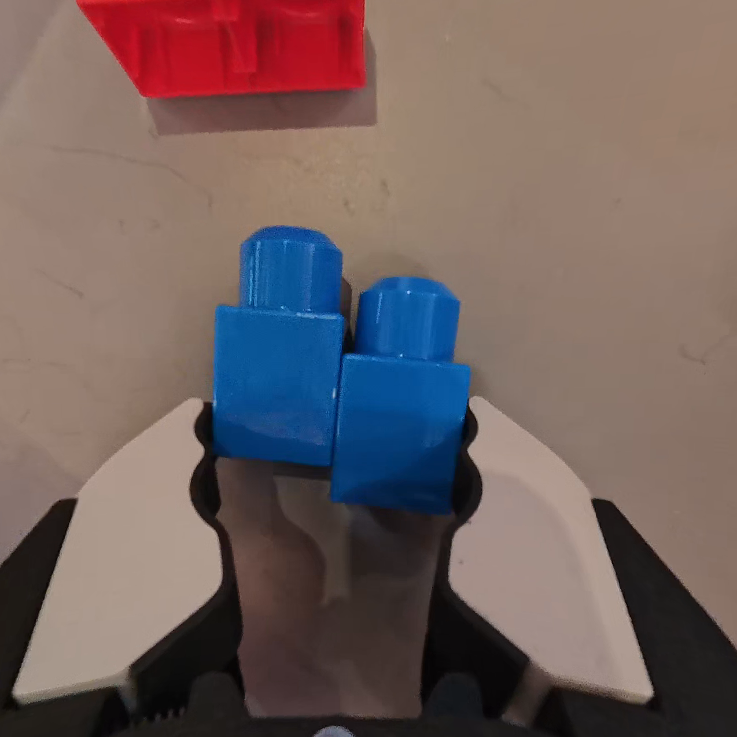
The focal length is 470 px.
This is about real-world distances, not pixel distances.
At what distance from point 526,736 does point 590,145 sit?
0.481ft

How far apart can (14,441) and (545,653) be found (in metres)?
0.167

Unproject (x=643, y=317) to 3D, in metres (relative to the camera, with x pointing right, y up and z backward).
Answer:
(0.080, 0.013, -0.145)

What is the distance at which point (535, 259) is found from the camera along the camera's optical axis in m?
0.145

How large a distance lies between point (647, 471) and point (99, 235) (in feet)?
0.600

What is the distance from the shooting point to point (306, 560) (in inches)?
5.79

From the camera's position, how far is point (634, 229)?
14.5cm

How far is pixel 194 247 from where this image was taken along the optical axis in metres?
0.145

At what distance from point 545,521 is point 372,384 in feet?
0.166

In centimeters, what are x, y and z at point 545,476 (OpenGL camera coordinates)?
(3.6, -2.3, -9.4)

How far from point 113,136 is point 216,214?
3.7 cm

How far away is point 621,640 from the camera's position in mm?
62

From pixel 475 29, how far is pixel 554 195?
4.9 centimetres

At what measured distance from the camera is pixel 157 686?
5.7 centimetres

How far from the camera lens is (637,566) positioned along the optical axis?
7.4 centimetres

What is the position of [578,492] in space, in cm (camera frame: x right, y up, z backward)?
(4.0, -2.5, -9.0)

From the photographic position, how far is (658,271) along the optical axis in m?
0.145

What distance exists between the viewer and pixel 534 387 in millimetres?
146
